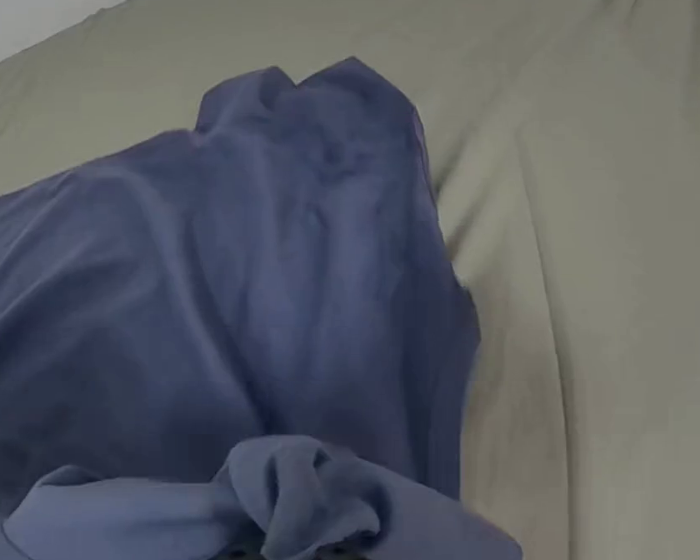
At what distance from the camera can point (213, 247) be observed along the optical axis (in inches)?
12.80

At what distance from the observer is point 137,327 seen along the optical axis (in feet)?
0.999

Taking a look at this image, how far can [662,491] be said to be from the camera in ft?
0.684

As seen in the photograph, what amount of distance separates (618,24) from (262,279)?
46.6cm

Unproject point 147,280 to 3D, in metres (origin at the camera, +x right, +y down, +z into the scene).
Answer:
(-0.147, -0.002, 0.324)

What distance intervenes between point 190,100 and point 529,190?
355 millimetres

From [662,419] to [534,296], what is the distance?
108 mm

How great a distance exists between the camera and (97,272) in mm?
339

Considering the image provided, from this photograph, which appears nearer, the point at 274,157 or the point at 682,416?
the point at 682,416

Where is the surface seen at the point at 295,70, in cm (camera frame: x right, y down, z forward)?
(-5.2, -21.7, 45.9)

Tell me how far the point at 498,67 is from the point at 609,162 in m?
0.146

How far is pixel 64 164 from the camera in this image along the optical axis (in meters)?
0.459

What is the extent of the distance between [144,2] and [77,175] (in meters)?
0.531

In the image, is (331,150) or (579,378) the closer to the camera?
(579,378)

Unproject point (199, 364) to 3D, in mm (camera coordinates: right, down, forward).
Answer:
(-92, 51, 277)

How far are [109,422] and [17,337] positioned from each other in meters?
0.132

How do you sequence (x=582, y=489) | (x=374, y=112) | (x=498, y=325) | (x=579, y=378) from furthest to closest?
(x=374, y=112) > (x=498, y=325) > (x=579, y=378) > (x=582, y=489)

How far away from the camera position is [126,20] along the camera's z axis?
70.2 cm

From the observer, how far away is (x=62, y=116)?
53.4cm

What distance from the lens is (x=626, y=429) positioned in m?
0.230

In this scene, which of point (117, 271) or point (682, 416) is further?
point (117, 271)

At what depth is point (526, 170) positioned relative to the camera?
0.331 meters

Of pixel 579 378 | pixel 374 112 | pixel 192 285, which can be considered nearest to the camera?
pixel 579 378
